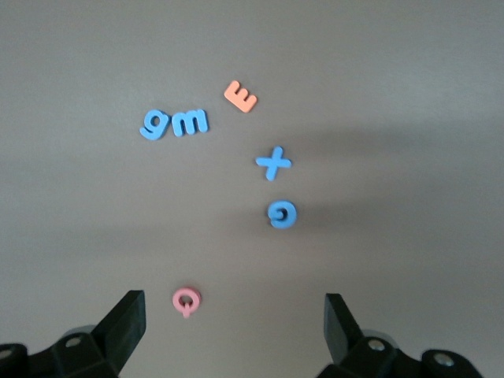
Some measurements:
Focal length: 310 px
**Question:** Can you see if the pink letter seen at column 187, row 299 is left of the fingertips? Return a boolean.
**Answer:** true

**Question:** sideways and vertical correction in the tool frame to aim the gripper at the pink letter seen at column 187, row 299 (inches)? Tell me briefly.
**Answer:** Move 2.9 in left and 3.5 in down.

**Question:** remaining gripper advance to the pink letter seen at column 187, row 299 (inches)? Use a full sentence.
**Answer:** Along where the gripper points, the separation between its tips and the pink letter seen at column 187, row 299 is 8.1 in.

